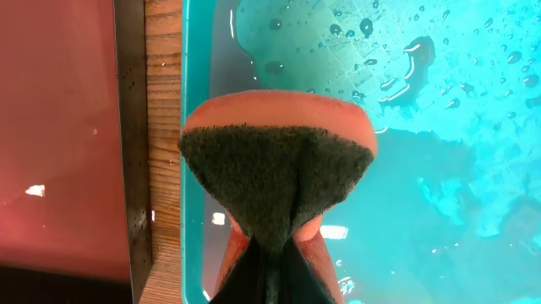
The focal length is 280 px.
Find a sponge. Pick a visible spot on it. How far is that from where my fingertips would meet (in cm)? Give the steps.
Where the fingertips would meet: pixel (269, 249), depth ≈ 9.5 cm
Sponge: pixel (279, 148), depth ≈ 7.3 cm
Ahead = object depth - fingertip depth = 7.3 - 9.5 = -2.2 cm
Right of the fingertips ≈ 0.3 cm
Down from the fingertips ≈ -3.5 cm
Straight-line distance = sqrt(ahead^2 + right^2 + down^2) = sqrt((-2.2)^2 + 0.3^2 + (-3.5)^2) = 4.1 cm
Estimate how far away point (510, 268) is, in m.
0.208
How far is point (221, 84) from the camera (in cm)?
17.7
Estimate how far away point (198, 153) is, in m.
0.076
